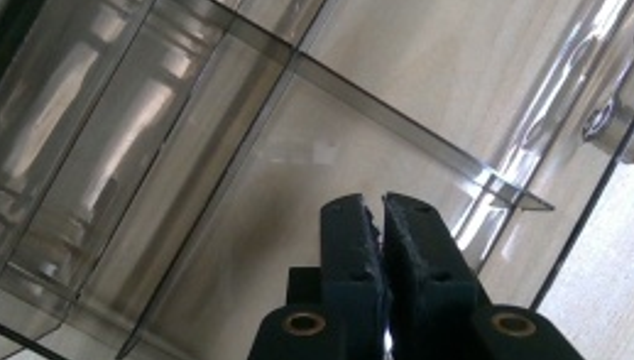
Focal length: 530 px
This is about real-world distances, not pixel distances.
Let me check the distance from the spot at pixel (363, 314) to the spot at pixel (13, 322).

I get 9.5 centimeters.

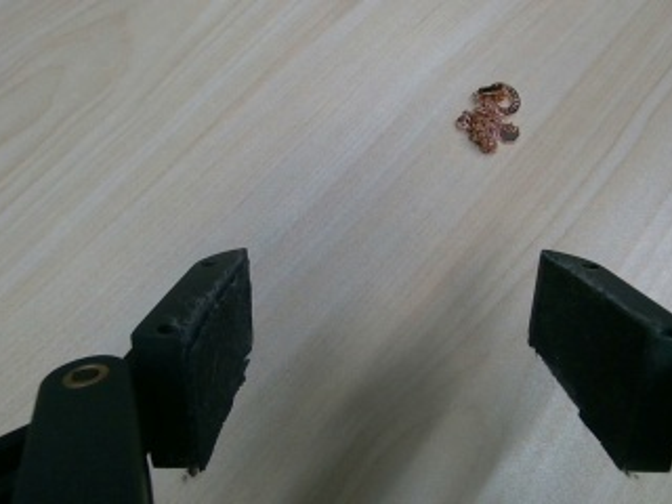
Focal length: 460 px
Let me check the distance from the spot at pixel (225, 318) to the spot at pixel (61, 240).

I get 9.4 centimeters.

